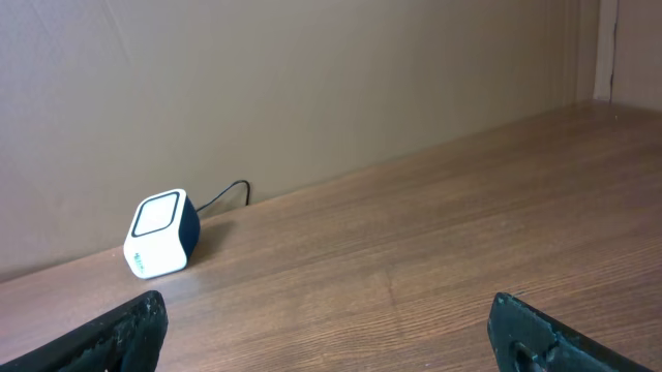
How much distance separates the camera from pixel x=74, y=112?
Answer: 55.6 centimeters.
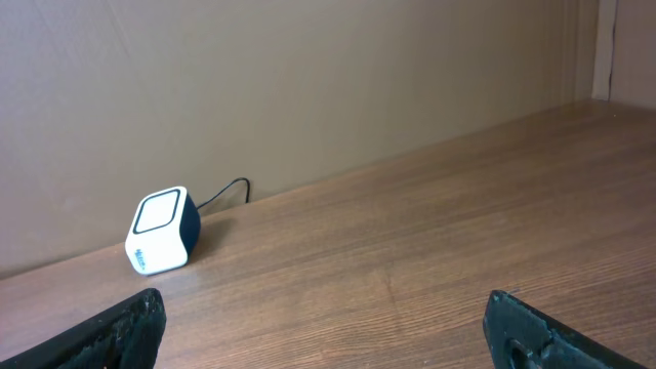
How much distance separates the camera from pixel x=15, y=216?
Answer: 63.1 centimeters.
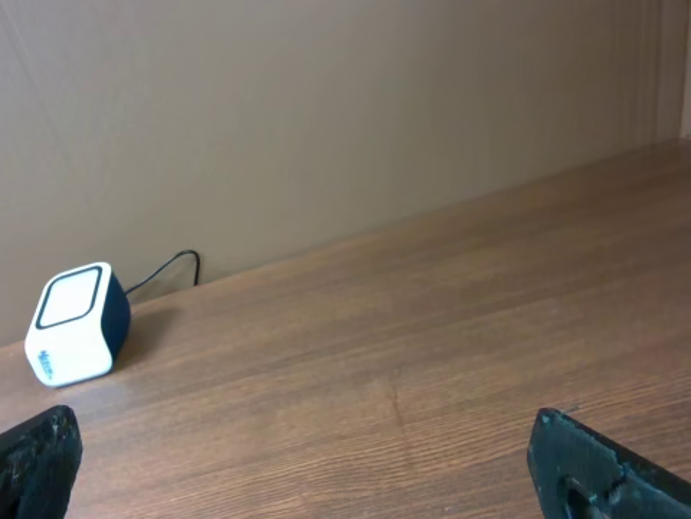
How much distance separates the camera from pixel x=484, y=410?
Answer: 32.8 centimeters.
